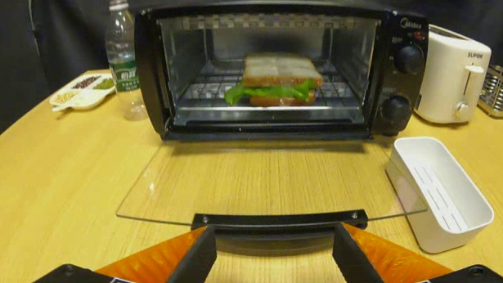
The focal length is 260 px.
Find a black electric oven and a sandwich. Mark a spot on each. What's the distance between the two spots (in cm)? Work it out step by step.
Black electric oven: pixel (362, 42), depth ≈ 28.8 cm
Sandwich: pixel (282, 80), depth ≈ 30.0 cm
Offset in the image plane ≈ 10.9 cm
Depth offset = 30.0 − 28.8 = 1.2 cm
Straight-line distance = √(offset in the image plane² + depth offset²) = √(10.9² + 1.2²) = 11.0 cm
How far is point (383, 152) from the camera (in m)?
0.309
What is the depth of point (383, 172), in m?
0.278
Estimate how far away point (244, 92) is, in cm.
30.9
